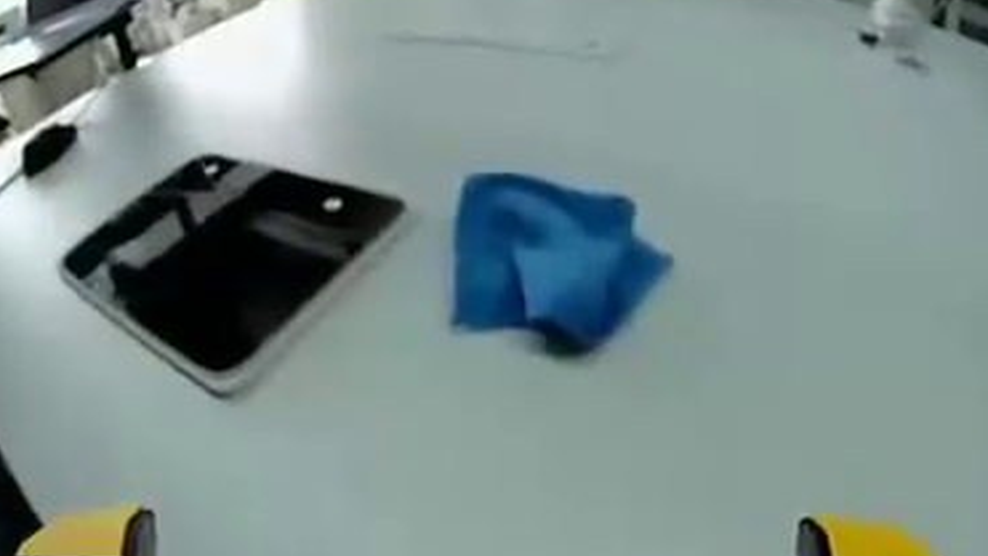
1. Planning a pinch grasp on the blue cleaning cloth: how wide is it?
about 10.3 cm
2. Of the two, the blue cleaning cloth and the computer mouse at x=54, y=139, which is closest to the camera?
the blue cleaning cloth
